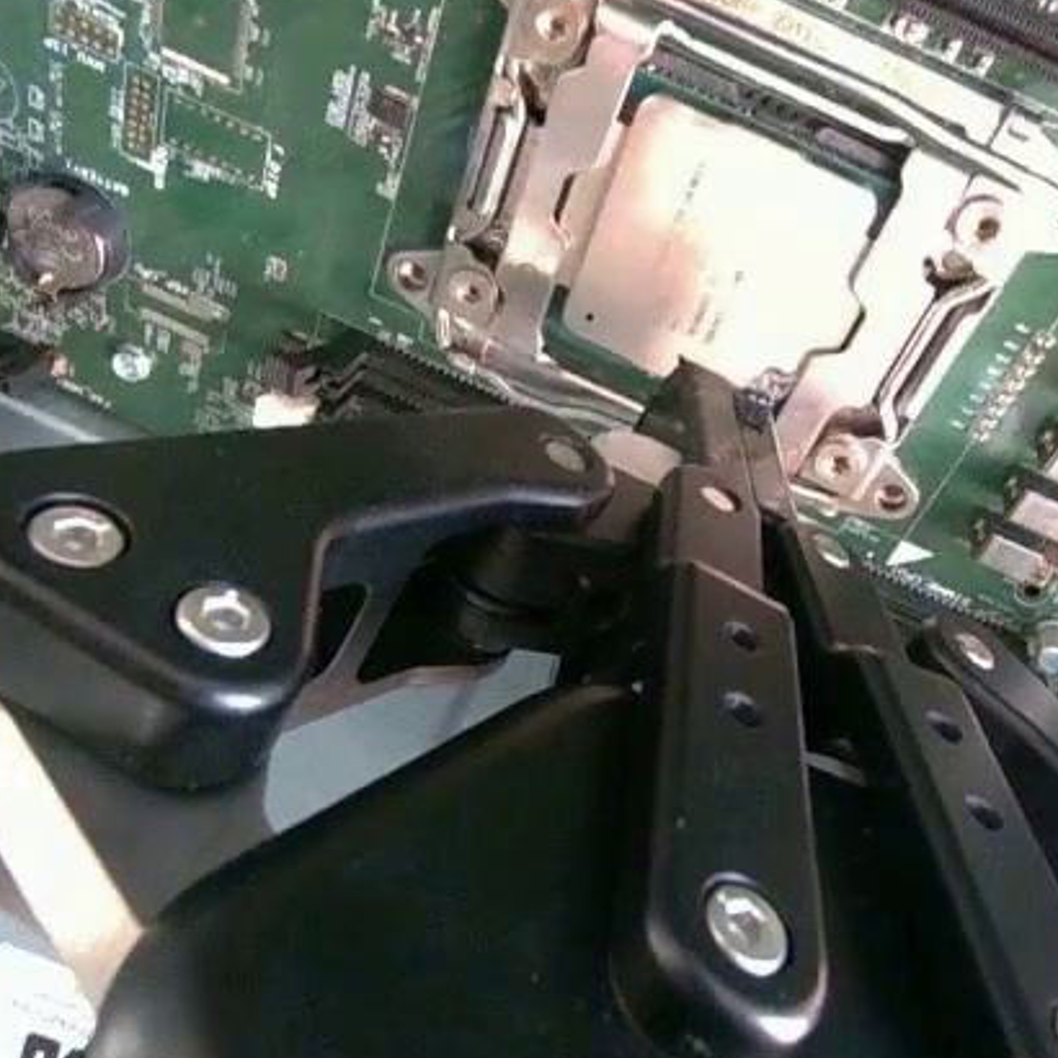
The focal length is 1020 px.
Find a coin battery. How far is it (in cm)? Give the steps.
Pixel: (60, 238)
Endpoints: (49, 177), (78, 292)
Size in pixels = sqrt((78 - 49)^2 + (292 - 177)^2) = 119 px
Physical size ≈ 2.1 cm
Depth = focal length * physical size / size in pixels = 1020 * 2.1 / 119 = 18.0 cm
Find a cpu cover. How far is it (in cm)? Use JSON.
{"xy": [558, 63], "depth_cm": 15.2}
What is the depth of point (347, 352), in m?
0.186
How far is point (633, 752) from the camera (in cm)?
8.0
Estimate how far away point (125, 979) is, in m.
0.054
